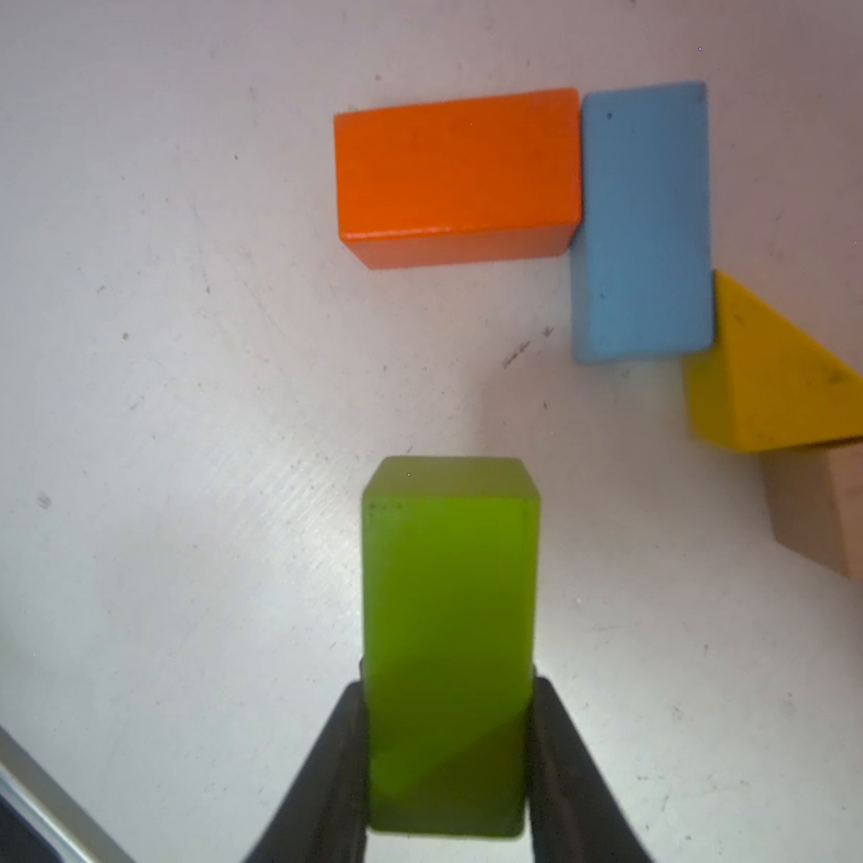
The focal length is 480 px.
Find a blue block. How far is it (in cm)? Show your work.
Pixel: (641, 247)
Endpoints: (581, 224), (708, 220)
Size in pixels = sqrt((708 - 581)^2 + (224 - 220)^2) = 127 px
Actual size ≈ 2.9 cm
Depth = focal length * actual size / size in pixels = 480 * 2.9 / 127 = 11.0 cm
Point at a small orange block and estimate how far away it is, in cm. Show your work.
Pixel: (459, 177)
Endpoints: (337, 188), (580, 171)
Size in pixels = sqrt((580 - 337)^2 + (188 - 171)^2) = 244 px
Actual size ≈ 5.9 cm
Depth = focal length * actual size / size in pixels = 480 * 5.9 / 244 = 11.6 cm
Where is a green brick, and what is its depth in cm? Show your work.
Pixel: (449, 513)
Endpoints: (364, 646), (532, 646)
Size in pixels = 532 - 364 = 168 px
Actual size ≈ 2.8 cm
Depth = focal length * actual size / size in pixels = 480 * 2.8 / 168 = 8.0 cm
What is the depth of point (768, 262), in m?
0.140
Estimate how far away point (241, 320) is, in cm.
15.6
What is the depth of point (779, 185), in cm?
13.8
